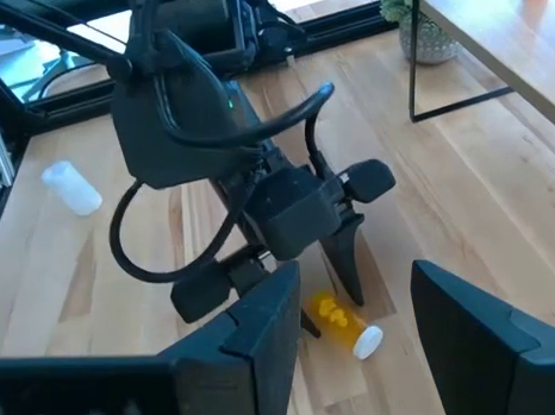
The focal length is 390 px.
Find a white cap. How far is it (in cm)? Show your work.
Position in the image: (369, 340)
Opposite edges: (354, 355), (380, 329)
Size in pixels = sqrt((380 - 354)**2 + (355 - 329)**2) = 37 px
Actual size ~ 2.8 cm
Distance from the camera = focal length * actual size / size in pixels = 390 * 2.8 / 37 = 29.5 cm
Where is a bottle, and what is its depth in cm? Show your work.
Position in the image: (343, 326)
Opposite edges: (309, 302), (376, 348)
Size in pixels = sqrt((376 - 309)**2 + (348 - 302)**2) = 81 px
Actual size ~ 6.9 cm
Distance from the camera = focal length * actual size / size in pixels = 390 * 6.9 / 81 = 33.2 cm
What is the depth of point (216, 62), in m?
0.210
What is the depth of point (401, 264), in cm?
34.7
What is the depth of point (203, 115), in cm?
20.0
